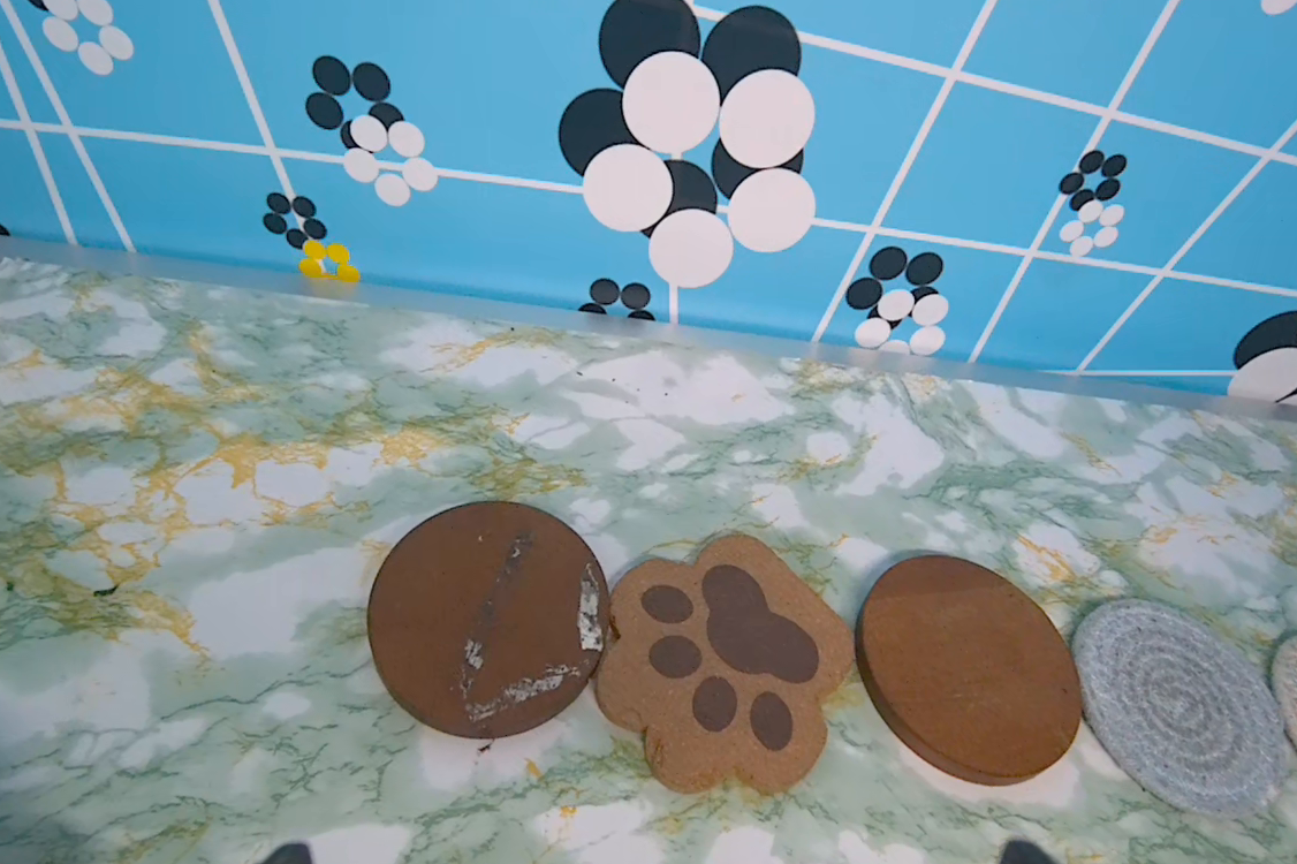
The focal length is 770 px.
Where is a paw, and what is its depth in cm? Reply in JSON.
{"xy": [729, 657], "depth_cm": 37.3}
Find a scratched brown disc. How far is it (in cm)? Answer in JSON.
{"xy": [491, 595], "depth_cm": 37.1}
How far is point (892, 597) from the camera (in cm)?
40.2
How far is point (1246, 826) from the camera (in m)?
0.361
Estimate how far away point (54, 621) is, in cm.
34.9
